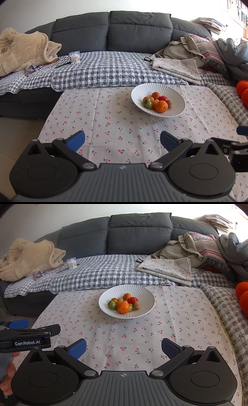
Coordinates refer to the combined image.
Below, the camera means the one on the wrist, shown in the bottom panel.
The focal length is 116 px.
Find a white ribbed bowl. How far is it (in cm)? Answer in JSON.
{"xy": [144, 295], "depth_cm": 47.2}
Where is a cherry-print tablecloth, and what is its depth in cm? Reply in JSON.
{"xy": [178, 320], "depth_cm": 38.3}
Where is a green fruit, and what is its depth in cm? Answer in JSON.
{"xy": [112, 304], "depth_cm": 41.6}
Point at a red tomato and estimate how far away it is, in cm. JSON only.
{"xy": [133, 299], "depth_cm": 44.1}
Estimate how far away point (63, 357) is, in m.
0.07
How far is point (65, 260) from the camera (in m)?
1.02
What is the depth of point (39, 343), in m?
0.13
